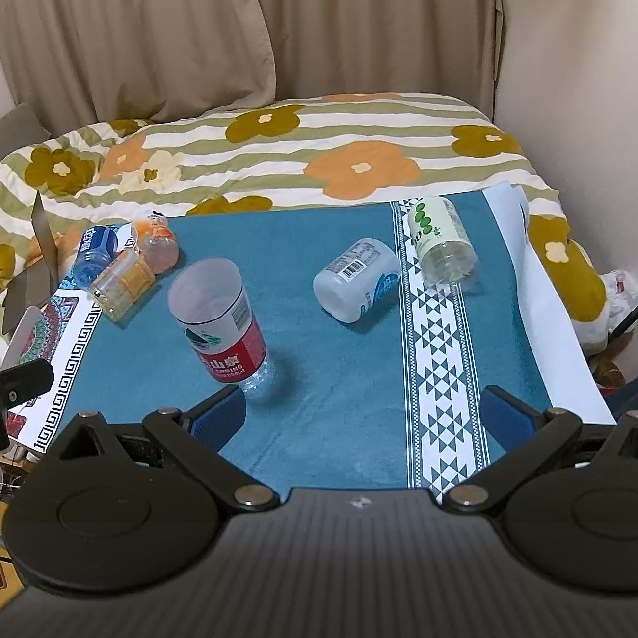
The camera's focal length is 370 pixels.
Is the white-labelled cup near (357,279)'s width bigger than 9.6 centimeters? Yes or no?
No

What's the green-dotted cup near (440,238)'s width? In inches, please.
2.3 inches

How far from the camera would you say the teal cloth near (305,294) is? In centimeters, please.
41.2 centimeters

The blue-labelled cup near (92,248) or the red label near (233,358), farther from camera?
The blue-labelled cup

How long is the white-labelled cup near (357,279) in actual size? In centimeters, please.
9.3 centimeters

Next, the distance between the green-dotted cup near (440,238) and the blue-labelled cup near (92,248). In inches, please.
17.9 inches

